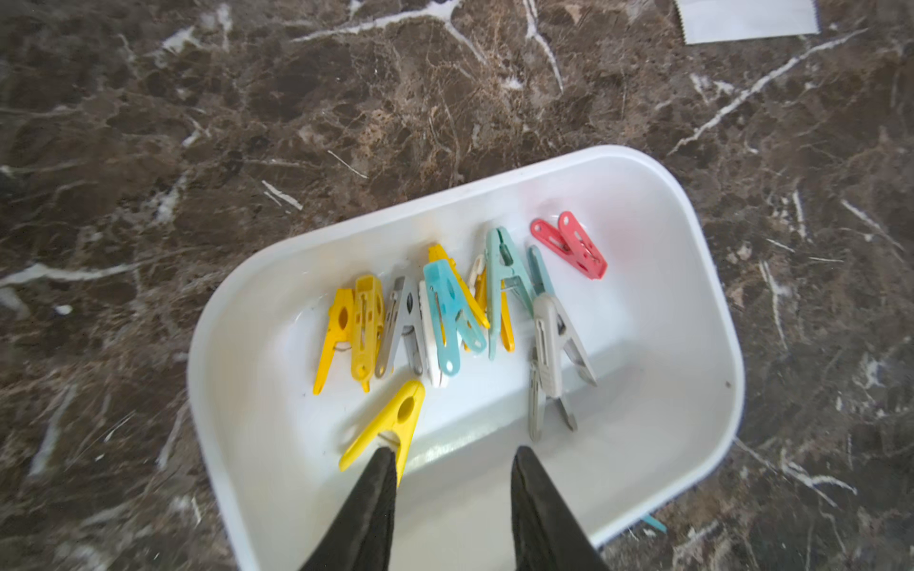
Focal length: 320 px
To center the storage box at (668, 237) on the tool axis, the gripper moves 122 millimeters right and 29 millimeters up.
With the gripper as reference, the coral clothespin at (569, 245) sits to the right.
Distance from the fingertips to the yellow clothespin at (390, 425): 90 millimeters.
The gripper's remaining advance to be level with the coral clothespin at (569, 245) is 127 millimeters.
